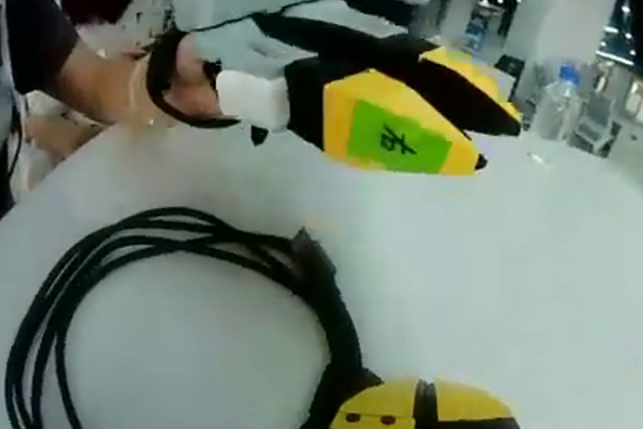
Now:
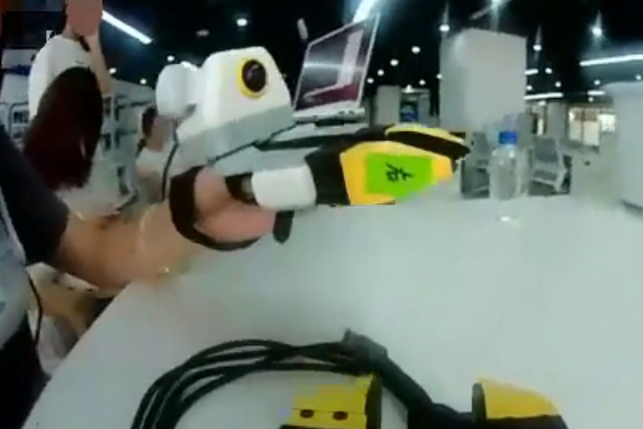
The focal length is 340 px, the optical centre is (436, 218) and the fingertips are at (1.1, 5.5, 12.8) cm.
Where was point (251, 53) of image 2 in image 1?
out of view
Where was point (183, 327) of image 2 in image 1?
[142, 183]
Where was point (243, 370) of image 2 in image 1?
[173, 246]
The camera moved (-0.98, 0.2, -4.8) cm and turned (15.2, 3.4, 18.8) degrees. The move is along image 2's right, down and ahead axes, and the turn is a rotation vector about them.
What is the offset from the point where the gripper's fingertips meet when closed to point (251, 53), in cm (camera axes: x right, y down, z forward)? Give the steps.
Match in image 1: out of view, so can't triangulate
Estimated depth ≈ 17.4 cm
Right of the camera ≈ -11.7 cm
Down from the camera ≈ -10.5 cm
Offset = (right, down, depth) - fingertips = (-11.7, -10.5, 17.4) - (1.1, 5.5, 12.8) = (-12.8, -16.0, 4.6) cm
Between the fingers? no
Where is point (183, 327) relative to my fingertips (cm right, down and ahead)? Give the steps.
Match in image 1: (142, 183)
Lens distortion: too large to triangulate
Estimated depth ≈ 19.4 cm
Right of the camera ≈ -19.1 cm
Down from the camera ≈ 8.2 cm
Offset = (right, down, depth) - fingertips = (-19.1, 8.2, 19.4) - (1.1, 5.5, 12.8) = (-20.2, 2.7, 6.6) cm
Between the fingers? no
